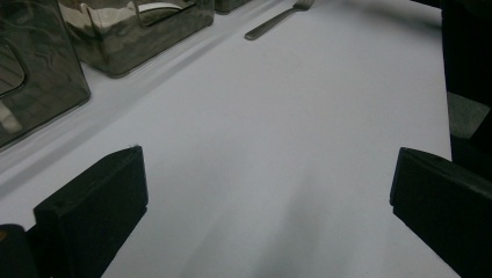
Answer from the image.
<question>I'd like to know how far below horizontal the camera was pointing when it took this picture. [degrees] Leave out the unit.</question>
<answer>48</answer>
